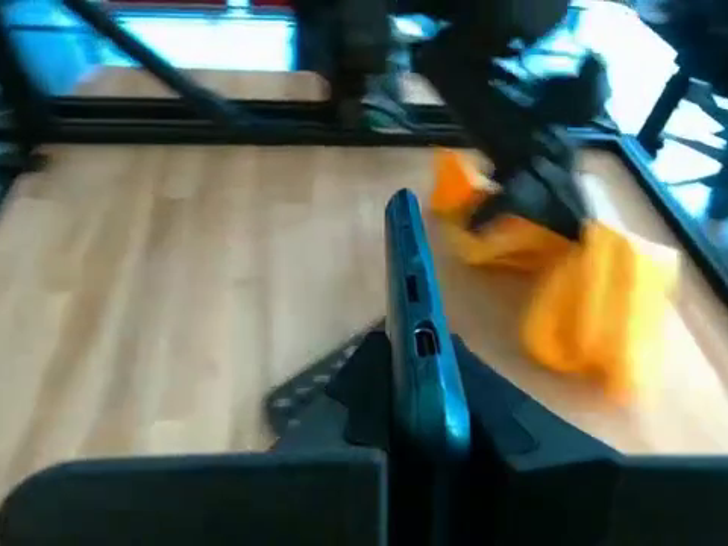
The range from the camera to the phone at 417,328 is 8 cm.
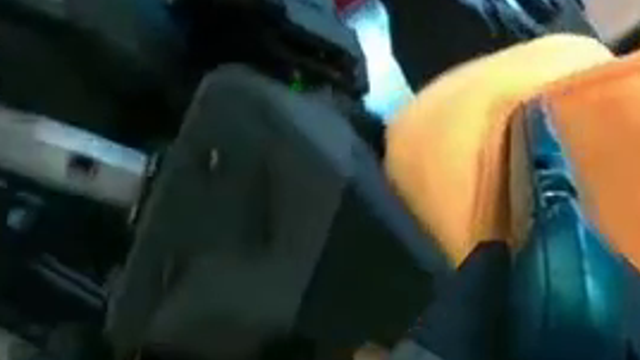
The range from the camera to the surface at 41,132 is 18 cm.
